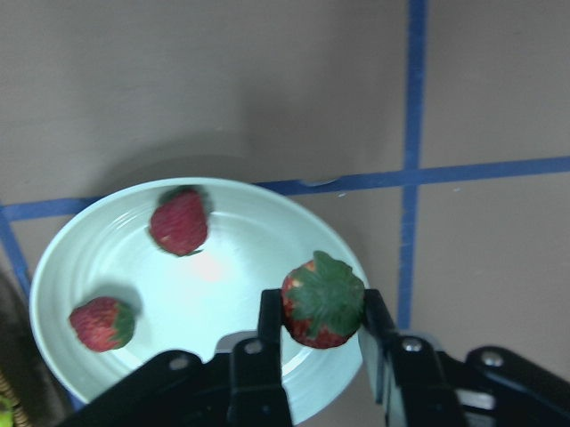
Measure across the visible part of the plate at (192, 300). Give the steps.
Real size ~ 17.2 cm
Edges: (35, 336), (305, 209)
Size in pixels = sqrt((305 - 35)**2 + (336 - 209)**2) = 298 px
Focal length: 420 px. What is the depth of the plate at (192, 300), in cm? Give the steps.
Depth = focal length * real size / size in pixels = 420 * 17.2 / 298 = 24.2 cm
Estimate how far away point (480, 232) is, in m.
0.261
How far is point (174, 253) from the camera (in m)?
0.217
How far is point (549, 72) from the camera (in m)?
0.219
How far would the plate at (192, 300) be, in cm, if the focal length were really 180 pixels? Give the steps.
Depth = focal length * real size / size in pixels = 180 * 17.2 / 298 = 10.4 cm
